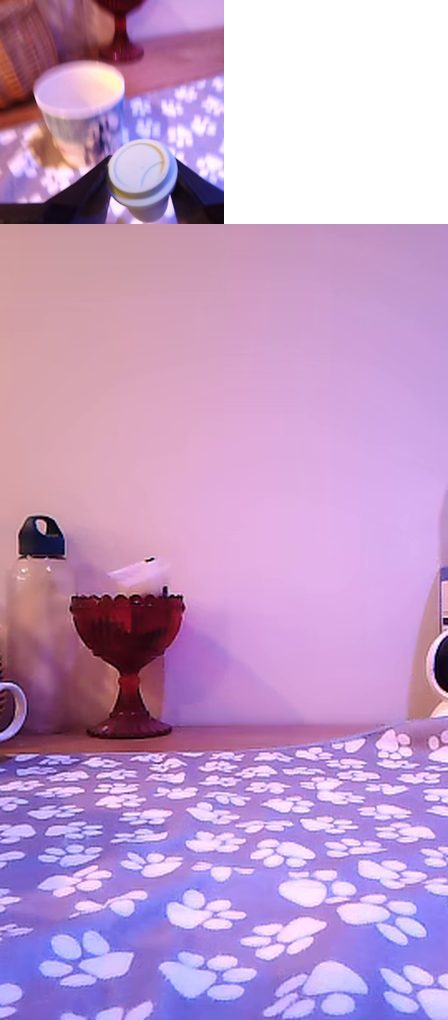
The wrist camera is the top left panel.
**Question:** Jaw opening for the coffee capsule near (x=141, y=174)?
(a) 0.020 metres
(b) 0.033 metres
**Answer:** b

**Question:** how far the coffee capsule near (x=141, y=174) from the white coffee cup near (x=79, y=106)
(a) 0.167 metres
(b) 0.257 metres
(c) 0.395 metres
(d) 0.608 metres
**Answer:** a

**Question:** Along the viewing direction, how far away is the coffee capsule near (x=141, y=174)?
(a) 0.098 metres
(b) 0.190 metres
**Answer:** a

**Question:** Range to the white coffee cup near (x=79, y=106)?
(a) 0.248 metres
(b) 0.370 metres
**Answer:** a

